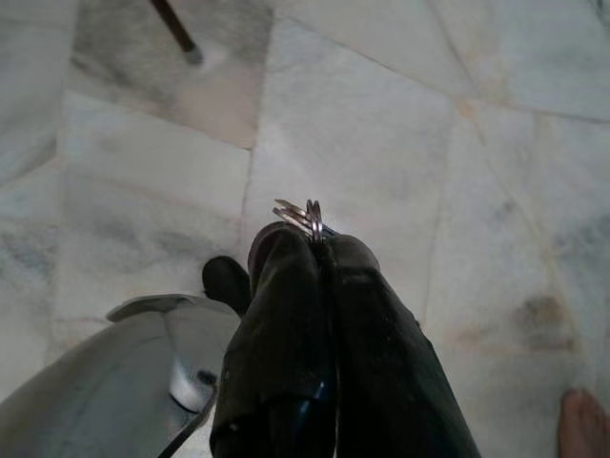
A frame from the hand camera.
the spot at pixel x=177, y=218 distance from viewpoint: 63 centimetres
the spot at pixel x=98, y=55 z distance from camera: 63 centimetres
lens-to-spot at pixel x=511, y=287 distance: 68 centimetres
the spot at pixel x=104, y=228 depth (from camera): 62 centimetres
